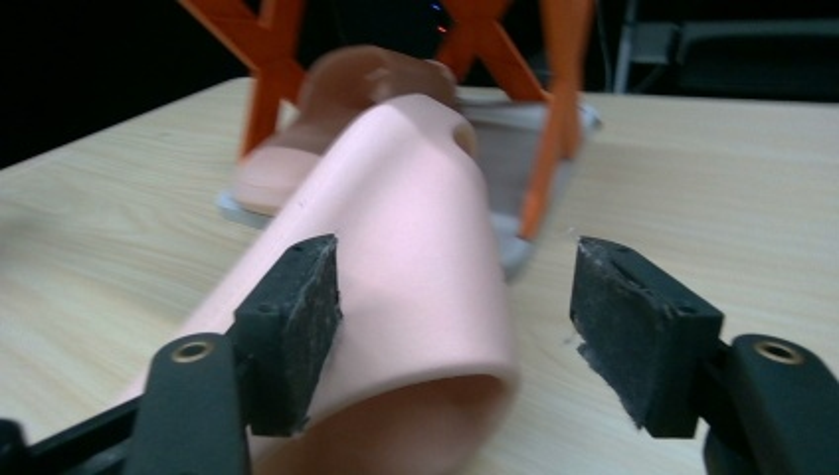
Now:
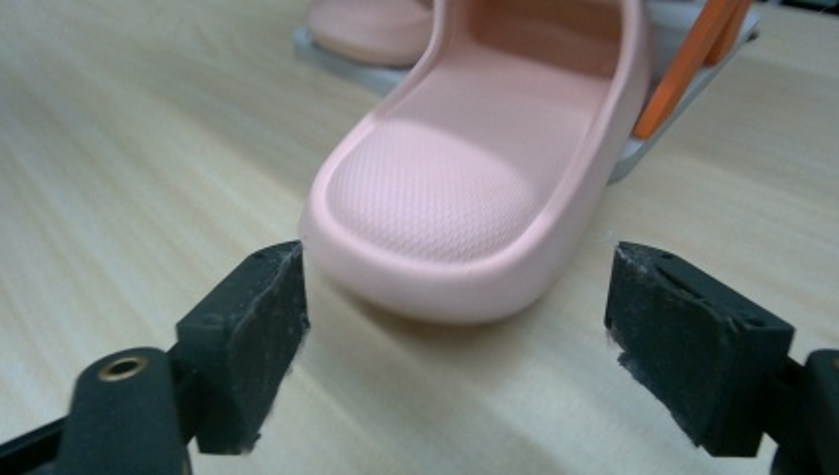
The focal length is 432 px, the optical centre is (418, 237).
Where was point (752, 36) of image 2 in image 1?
[599, 125]
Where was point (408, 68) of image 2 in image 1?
hidden
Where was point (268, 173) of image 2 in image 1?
hidden
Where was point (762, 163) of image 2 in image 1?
[629, 235]
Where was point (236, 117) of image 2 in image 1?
[176, 293]
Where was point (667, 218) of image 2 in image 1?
[566, 303]
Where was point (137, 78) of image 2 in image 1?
[72, 272]
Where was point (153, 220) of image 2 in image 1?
hidden
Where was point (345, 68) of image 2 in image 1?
[271, 223]
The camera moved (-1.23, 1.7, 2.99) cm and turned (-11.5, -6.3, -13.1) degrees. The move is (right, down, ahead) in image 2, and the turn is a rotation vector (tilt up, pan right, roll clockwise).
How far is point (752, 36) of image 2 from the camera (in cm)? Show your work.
Match in image 1: (599, 125)
Lens distortion: small
With the camera's turn undone = (599, 125) rotated by (11.5, 6.3, 13.1) degrees = (707, 74)
Shift in x = 707 − 752 = -45 px
Pixels from centre = 707 − 418 = 289 px
Depth = (focal length × move right − pixels from centre × move ahead) ÷ shift = (432 × (-1.23) − 289 × 2.99) ÷ (-45) = (-531.36 − 864.11) ÷ (-45) = -1395.47 ÷ (-45) = 31.0 cm
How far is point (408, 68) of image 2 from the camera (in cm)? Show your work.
Match in image 1: hidden, so can't triangulate
Estimated depth ≈ 25.8 cm
